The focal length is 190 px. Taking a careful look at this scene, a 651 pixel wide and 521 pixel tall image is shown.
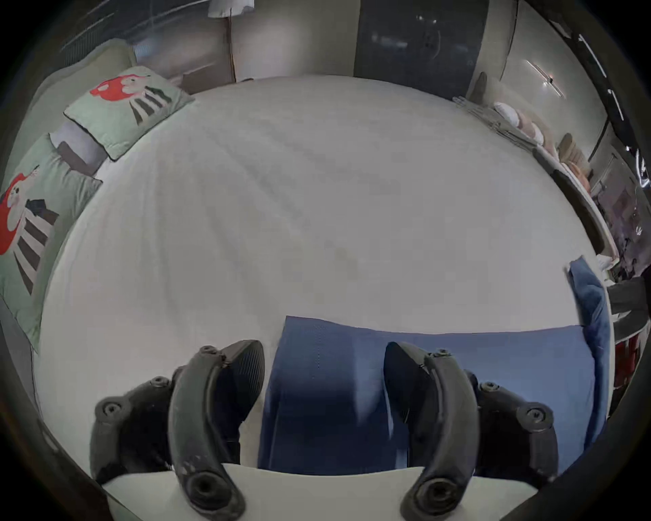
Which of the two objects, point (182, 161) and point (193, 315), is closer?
point (193, 315)

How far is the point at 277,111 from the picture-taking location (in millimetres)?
276

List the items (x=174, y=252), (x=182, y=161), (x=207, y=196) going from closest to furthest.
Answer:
(x=174, y=252) < (x=207, y=196) < (x=182, y=161)

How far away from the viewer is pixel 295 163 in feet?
0.594

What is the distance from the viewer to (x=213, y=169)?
18.0 cm

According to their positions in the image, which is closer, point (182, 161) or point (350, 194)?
point (350, 194)

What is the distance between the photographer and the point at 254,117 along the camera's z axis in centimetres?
26.4

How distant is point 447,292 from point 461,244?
0.051m

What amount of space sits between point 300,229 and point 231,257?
54 mm

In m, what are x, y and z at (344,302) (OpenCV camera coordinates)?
(0.011, 0.025, 0.113)

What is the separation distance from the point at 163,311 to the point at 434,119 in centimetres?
54.4

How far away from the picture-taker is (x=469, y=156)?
23.2 centimetres

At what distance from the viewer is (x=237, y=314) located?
0.106 meters

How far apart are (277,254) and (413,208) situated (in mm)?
120

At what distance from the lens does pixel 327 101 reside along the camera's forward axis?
308mm

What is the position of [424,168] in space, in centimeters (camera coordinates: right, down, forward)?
(11.5, -10.8, 19.1)

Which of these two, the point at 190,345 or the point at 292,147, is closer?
the point at 190,345

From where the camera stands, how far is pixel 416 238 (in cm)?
13.8

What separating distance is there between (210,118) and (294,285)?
0.427 m

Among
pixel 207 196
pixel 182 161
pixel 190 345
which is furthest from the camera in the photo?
pixel 182 161

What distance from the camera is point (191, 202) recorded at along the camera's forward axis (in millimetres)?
154

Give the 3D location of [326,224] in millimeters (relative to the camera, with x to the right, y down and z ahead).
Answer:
(0, -27, 142)

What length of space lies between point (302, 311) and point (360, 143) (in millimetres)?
209
